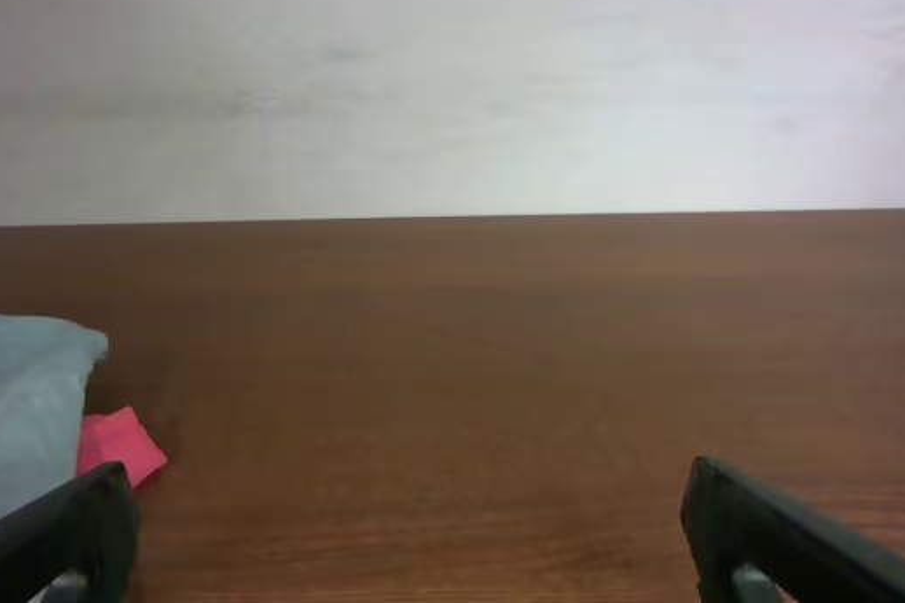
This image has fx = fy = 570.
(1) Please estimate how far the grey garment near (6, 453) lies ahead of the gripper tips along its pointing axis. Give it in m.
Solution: Around 0.134 metres forward.
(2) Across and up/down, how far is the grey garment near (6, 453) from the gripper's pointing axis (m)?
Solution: Shift 0.193 metres to the left and 0.115 metres down.
